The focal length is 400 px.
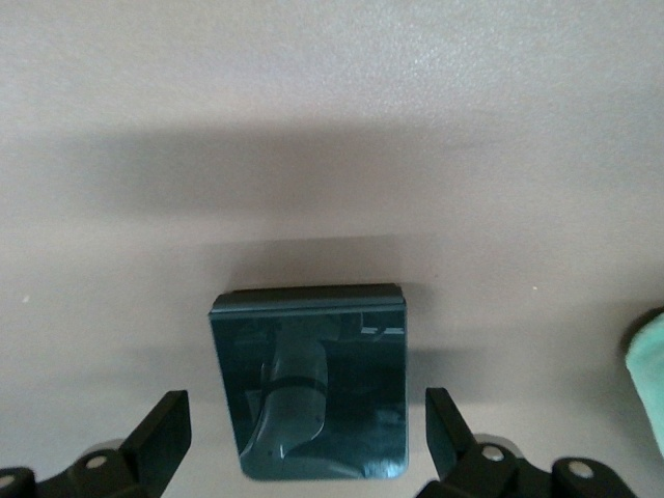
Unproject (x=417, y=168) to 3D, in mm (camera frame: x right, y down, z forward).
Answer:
(29, -29, 140)

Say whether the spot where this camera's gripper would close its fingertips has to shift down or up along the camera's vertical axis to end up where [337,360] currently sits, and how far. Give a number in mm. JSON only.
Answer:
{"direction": "up", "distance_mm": 20}

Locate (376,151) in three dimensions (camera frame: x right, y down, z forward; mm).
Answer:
(14, -34, 139)

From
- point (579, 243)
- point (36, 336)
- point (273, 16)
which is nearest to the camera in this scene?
point (273, 16)

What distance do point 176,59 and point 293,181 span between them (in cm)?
5.5

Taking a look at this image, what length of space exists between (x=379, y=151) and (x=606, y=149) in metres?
0.077

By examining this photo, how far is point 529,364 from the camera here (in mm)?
164

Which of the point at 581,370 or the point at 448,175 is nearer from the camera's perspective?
the point at 448,175

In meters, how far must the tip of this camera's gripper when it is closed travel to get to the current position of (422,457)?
0.065

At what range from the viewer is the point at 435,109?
133 mm

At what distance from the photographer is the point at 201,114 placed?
0.137 m

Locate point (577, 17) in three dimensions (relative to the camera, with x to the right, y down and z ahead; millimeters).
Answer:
(75, -72, 123)

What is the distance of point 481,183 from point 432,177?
0.018 metres

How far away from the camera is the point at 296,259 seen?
0.154 metres

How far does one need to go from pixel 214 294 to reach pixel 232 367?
0.030m

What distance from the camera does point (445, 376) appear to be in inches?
6.62

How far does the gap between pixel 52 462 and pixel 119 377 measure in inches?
2.62

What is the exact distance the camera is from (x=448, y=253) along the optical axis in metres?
0.150

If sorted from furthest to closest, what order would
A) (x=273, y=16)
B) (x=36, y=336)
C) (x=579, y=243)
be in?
1. (x=36, y=336)
2. (x=579, y=243)
3. (x=273, y=16)

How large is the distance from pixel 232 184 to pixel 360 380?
86 mm

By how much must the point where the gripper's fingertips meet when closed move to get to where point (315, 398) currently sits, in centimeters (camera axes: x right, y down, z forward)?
(0.4, -0.4, -1.2)

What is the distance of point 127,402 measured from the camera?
17.9 centimetres

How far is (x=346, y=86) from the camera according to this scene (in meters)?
0.132

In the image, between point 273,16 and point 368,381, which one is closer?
point 273,16

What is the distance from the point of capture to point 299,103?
0.441ft

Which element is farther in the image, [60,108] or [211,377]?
[211,377]

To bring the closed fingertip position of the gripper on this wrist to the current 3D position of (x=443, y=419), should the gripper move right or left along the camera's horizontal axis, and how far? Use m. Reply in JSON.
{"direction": "right", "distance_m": 0.045}
